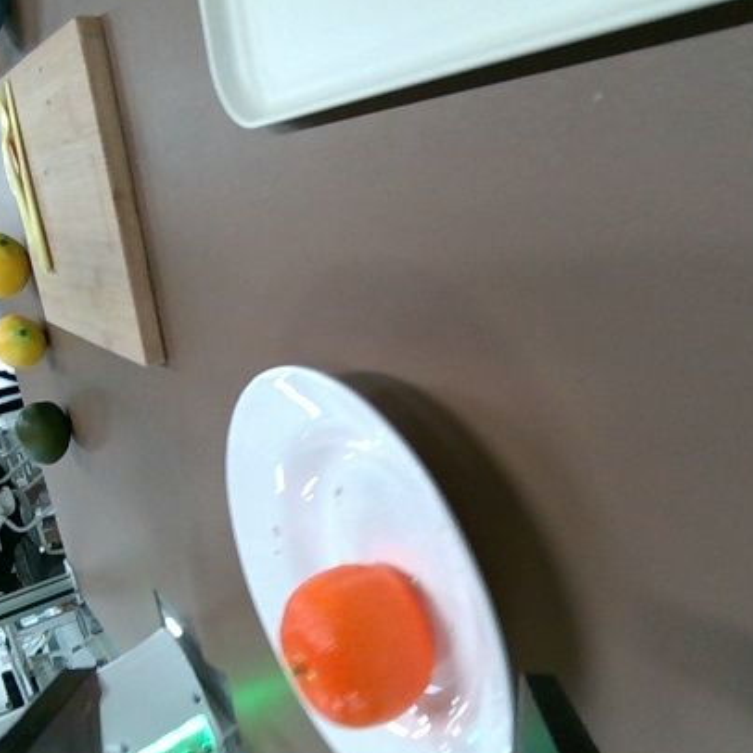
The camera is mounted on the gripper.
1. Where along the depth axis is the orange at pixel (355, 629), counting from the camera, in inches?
~12.2 in
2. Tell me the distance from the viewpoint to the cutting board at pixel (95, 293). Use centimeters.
~60.4 cm
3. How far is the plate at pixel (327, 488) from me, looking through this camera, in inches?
~14.9 in
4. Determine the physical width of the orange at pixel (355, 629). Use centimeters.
~6.7 cm
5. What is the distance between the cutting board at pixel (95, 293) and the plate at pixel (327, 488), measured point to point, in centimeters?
~33.9 cm
